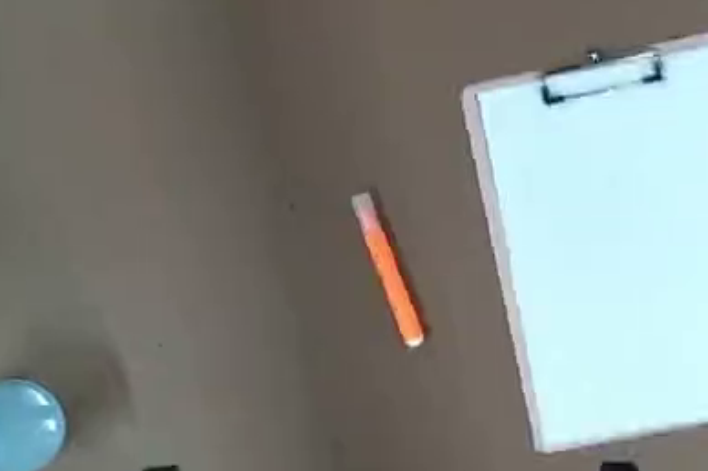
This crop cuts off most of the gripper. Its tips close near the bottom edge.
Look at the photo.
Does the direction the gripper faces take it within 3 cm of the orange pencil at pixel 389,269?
no
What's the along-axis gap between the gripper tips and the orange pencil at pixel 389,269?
I'd say 0.423 m.
